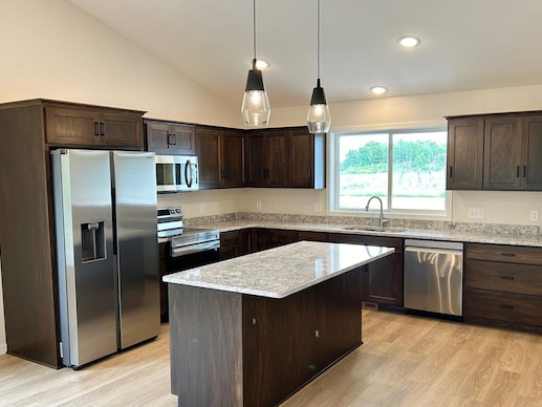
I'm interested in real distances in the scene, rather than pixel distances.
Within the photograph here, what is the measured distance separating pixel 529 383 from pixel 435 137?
2.93 m

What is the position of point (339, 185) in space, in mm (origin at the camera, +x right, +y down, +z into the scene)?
(883, -236, 6189)

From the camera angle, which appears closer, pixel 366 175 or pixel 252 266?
pixel 252 266

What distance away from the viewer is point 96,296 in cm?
393

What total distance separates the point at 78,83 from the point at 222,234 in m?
2.18

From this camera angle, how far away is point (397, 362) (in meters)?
3.83

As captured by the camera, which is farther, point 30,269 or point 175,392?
point 30,269

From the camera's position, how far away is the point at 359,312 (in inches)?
166

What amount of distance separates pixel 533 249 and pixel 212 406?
3173 mm

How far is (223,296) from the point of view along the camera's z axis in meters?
2.84

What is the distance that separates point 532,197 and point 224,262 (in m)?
3.28

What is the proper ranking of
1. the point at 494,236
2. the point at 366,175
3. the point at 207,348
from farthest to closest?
the point at 366,175, the point at 494,236, the point at 207,348

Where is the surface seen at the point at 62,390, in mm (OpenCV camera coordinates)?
(-1499, 1347, 3460)

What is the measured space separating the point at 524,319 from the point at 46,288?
4.20m

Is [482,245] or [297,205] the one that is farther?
[297,205]

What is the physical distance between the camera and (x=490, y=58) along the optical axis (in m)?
4.38

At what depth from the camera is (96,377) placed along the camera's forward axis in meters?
3.69

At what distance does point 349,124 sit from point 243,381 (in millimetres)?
3898

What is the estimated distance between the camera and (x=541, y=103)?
186 inches

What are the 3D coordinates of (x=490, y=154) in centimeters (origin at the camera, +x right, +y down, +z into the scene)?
(217, -48, 470)

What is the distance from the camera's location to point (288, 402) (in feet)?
10.4

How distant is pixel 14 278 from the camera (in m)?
4.10

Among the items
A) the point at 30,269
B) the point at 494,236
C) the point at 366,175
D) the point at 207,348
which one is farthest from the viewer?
the point at 366,175
